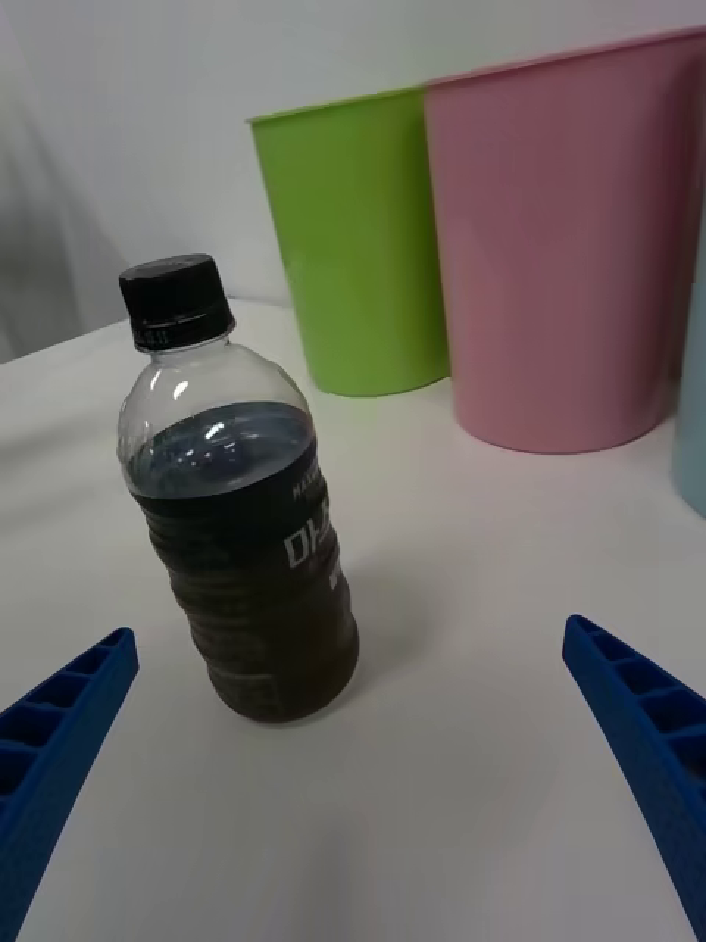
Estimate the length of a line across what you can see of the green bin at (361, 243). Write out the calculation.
Physical size ≈ 22.4 cm
Opposite edges: (335, 101), (391, 393)
Size in the image = √((391 − 335)² + (393 − 101)²) = 297 px
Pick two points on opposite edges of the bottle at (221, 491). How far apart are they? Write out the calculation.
Physical size ≈ 6.2 cm
Opposite edges: (141, 511), (319, 467)
Size in the image = √((319 − 141)² + (511 − 467)²) = 183 px
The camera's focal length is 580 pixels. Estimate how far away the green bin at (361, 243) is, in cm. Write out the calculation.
Distance from the camera = focal length × physical size ÷ size in the image = 580 × 22.4 ÷ 297 = 43.7 cm
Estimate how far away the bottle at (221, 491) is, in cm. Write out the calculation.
Distance from the camera = focal length × physical size ÷ size in the image = 580 × 6.2 ÷ 183 = 19.7 cm
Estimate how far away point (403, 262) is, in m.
0.45
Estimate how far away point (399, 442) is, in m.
0.44
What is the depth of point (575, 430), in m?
0.38
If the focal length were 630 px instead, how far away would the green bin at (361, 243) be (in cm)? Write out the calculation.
Distance from the camera = focal length × physical size ÷ size in the image = 630 × 22.4 ÷ 297 = 47.5 cm
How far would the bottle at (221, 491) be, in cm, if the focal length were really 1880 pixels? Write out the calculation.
Distance from the camera = focal length × physical size ÷ size in the image = 1880 × 6.2 ÷ 183 = 63.7 cm
